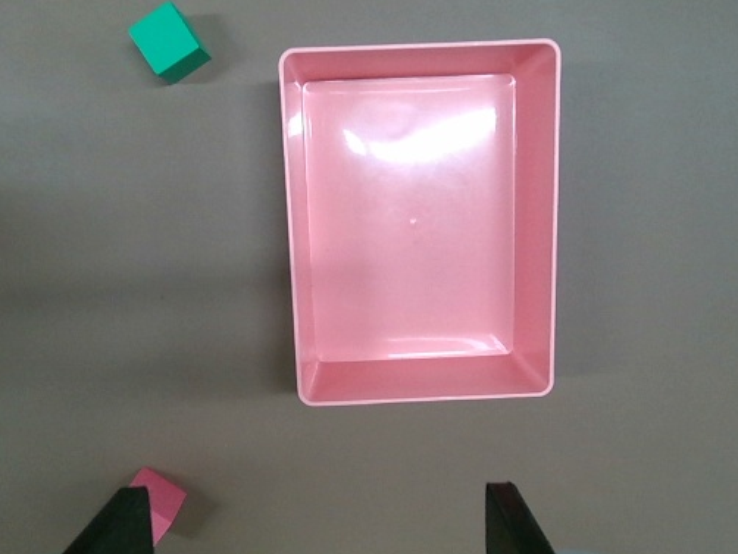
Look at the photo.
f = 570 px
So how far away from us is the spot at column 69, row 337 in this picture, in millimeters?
619 mm
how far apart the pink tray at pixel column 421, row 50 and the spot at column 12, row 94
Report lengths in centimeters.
42 cm
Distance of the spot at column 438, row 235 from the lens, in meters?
0.61 m
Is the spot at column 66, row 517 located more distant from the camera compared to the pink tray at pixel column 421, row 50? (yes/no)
Yes
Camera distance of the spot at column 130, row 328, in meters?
0.62 m
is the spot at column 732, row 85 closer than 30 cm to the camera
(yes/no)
No
